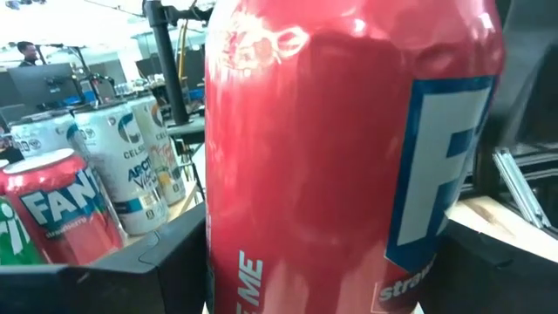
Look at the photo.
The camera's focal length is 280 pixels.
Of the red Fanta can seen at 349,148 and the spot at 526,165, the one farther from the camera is the spot at 526,165.
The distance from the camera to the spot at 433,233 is 6.3 centimetres.
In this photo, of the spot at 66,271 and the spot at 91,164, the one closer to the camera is the spot at 66,271.
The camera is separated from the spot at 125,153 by 30.9 centimetres.
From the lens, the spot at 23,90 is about 291.3 centimetres away.
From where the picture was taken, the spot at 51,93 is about 304.4 centimetres away.
